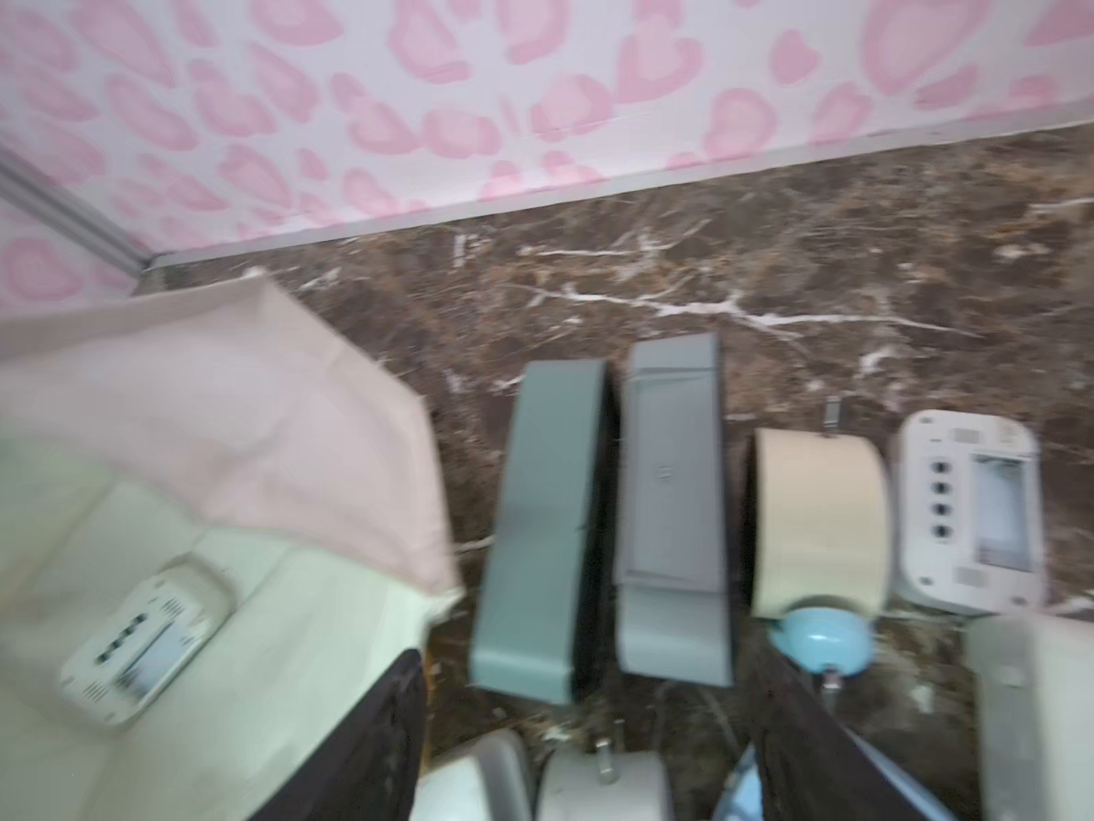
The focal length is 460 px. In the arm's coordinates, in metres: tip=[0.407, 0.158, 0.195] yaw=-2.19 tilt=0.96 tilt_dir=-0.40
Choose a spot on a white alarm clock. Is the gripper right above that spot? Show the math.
White alarm clock: at (970, 540)
Where the gripper would land: (656, 669)
Error right in the picture ≈ 0.142 m
Error up in the picture ≈ 0.051 m
Picture right, in the arm's axes = (cos(yaw), sin(yaw)) = (cos(-2.19), sin(-2.19)) = (-0.580, -0.814)
Picture up, in the arm's axes = (-sin(yaw), cos(yaw)) = (0.814, -0.580)
Move = error right · picture right + error up · picture up = 0.142 · (-0.580, -0.814) + 0.051 · (0.814, -0.580) = (-0.041, -0.145) m
Target = tip + move = (0.407, 0.158) + (-0.041, -0.145) = (0.366, 0.013) m
Length of the move = √((-0.041)² + (-0.145)²) = 0.151 m
Lined up (within 0.02 m)? 0.151 ≥ 0.02, so no
